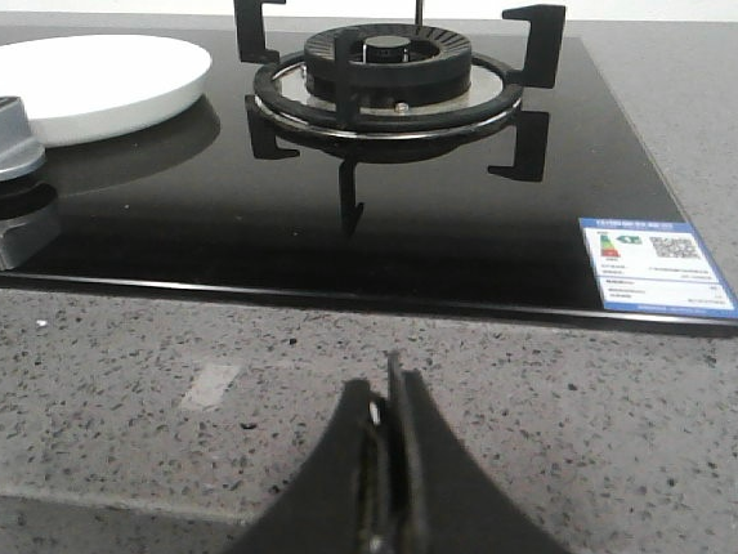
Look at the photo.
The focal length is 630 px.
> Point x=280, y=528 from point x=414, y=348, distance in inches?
5.8
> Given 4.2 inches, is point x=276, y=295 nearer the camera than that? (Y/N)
N
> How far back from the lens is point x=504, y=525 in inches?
2.7
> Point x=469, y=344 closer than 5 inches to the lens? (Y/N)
N
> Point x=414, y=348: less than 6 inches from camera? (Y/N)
N
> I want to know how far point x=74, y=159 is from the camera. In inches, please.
13.3
